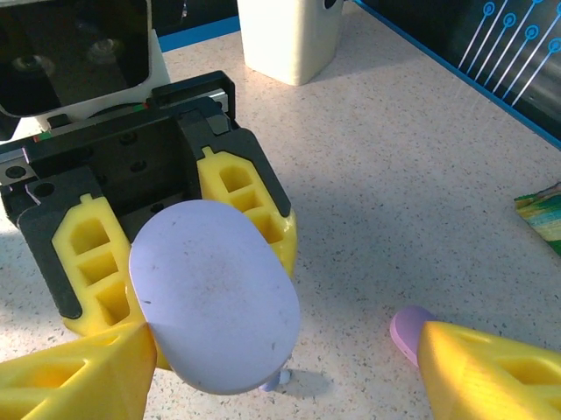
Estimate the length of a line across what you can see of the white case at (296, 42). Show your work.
True span ≈ 14.9 cm
Opposite edges: (243, 42), (337, 42)
Span in the image = 337 − 243 = 94 px
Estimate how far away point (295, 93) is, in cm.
51.7
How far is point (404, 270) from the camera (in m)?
0.36
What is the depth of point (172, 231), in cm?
9.9
